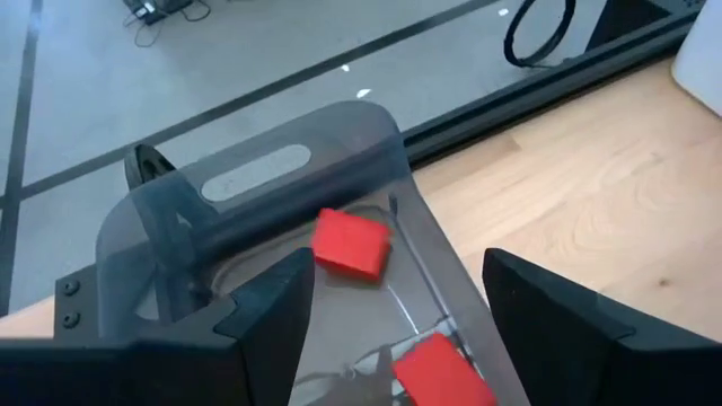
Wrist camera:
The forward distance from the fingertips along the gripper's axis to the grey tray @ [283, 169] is 9.0 centimeters.
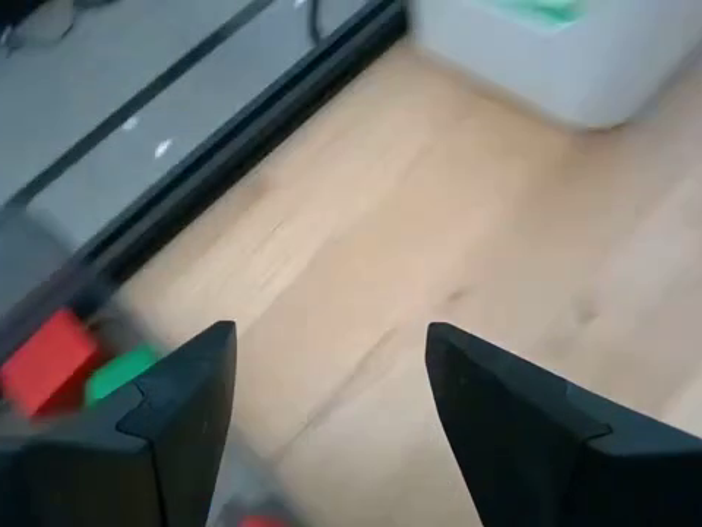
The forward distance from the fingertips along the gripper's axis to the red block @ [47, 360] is 8.1 centimeters.
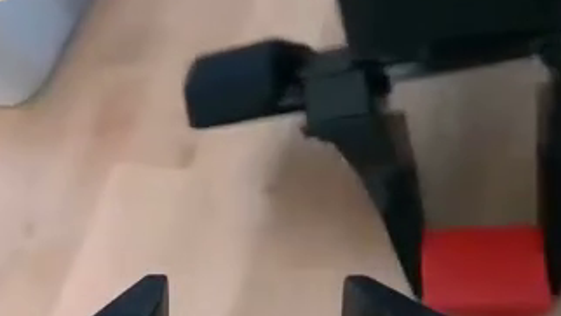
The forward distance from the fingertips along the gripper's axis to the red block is 7.6 centimeters.
